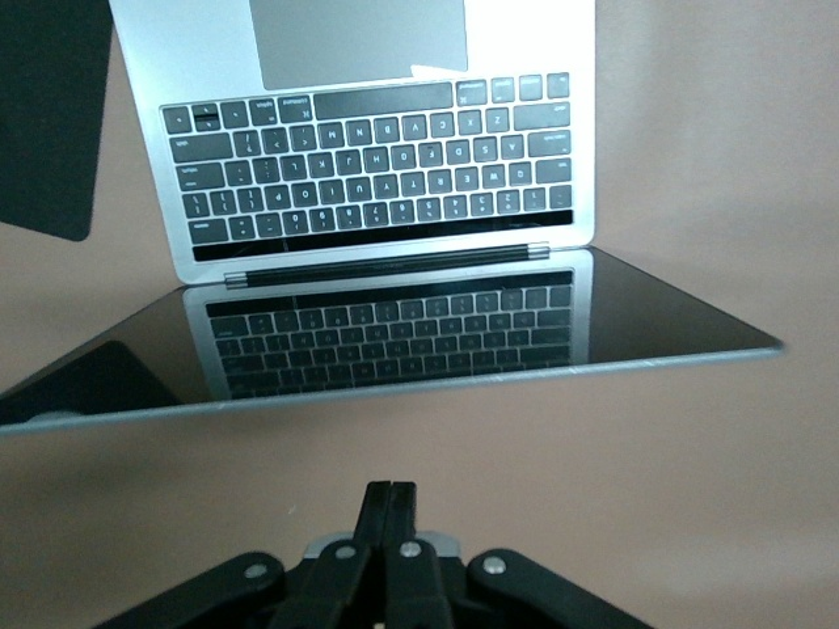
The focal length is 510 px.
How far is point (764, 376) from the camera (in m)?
0.42
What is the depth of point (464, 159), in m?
0.35
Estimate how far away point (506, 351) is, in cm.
21.7
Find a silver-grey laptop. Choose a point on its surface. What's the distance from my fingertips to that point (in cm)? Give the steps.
Where the fingertips would meet: at (391, 512), depth ≈ 16.4 cm
Silver-grey laptop: at (333, 138), depth ≈ 34.0 cm
Ahead = object depth − fingertip depth = 34.0 − 16.4 = 17.6 cm
Right of the fingertips ≈ -5.0 cm
Down from the fingertips ≈ -18.4 cm
Total distance = √(ahead² + right² + down²) = √(17.6² + (-5.0)² + (-18.4)²) = 25.9 cm
